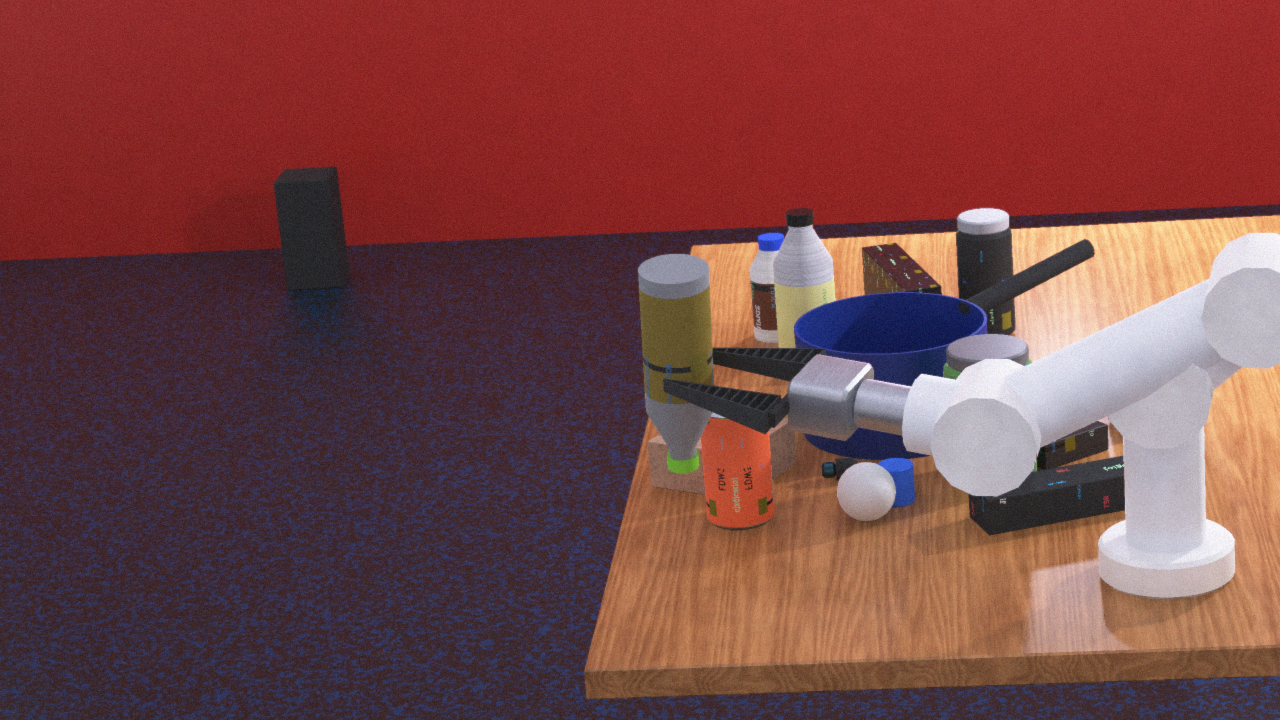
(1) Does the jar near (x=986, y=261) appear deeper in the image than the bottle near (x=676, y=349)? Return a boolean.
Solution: true
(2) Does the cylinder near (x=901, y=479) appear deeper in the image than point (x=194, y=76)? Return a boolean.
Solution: false
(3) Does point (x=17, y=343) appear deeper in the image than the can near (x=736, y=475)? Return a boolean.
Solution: true
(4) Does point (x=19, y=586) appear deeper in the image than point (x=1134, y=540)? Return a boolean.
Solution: true
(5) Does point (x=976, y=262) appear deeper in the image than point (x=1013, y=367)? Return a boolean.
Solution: true
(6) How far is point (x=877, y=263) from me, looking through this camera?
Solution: Point (x=877, y=263) sits 3.21 m from the camera.
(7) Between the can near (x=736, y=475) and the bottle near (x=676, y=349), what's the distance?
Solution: The straight-line distance between the can near (x=736, y=475) and the bottle near (x=676, y=349) is 0.20 m.
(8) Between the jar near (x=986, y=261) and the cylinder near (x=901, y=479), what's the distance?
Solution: The 3D distance between the jar near (x=986, y=261) and the cylinder near (x=901, y=479) comes to 0.49 m.
